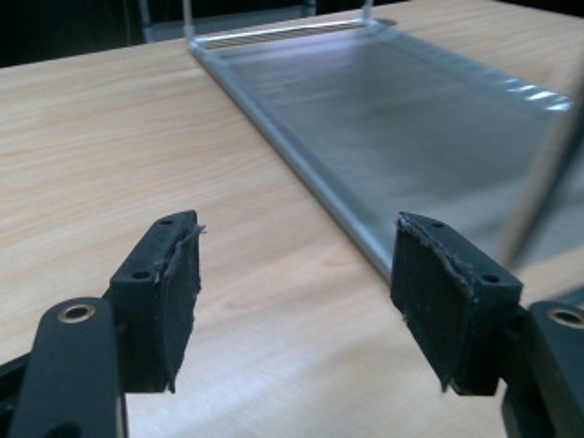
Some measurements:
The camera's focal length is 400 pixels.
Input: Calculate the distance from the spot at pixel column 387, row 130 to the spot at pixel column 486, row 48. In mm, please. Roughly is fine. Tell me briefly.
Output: About 277 mm, straight-line.
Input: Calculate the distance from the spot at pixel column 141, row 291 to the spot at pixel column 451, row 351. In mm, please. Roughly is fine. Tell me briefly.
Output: About 59 mm, straight-line.
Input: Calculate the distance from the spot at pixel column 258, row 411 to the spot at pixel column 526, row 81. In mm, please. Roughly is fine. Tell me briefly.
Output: About 432 mm, straight-line.
